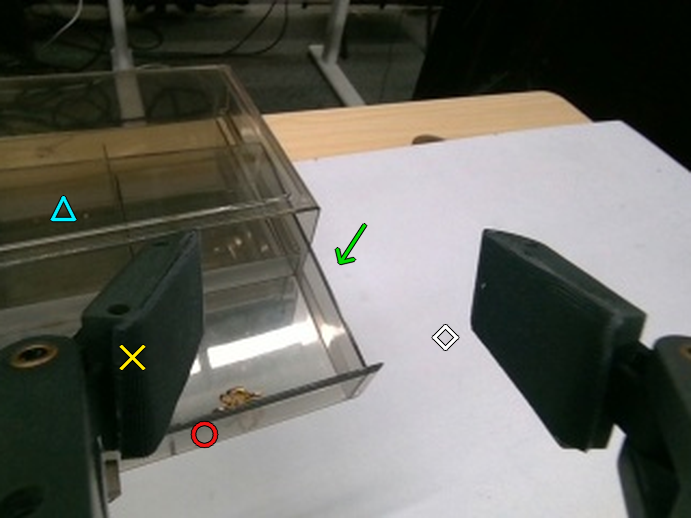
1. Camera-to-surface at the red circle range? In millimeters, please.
~158 millimetres
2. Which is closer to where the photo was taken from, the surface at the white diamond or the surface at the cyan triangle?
the surface at the cyan triangle
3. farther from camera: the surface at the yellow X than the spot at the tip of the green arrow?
no
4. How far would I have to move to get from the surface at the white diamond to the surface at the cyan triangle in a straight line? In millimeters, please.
~246 millimetres
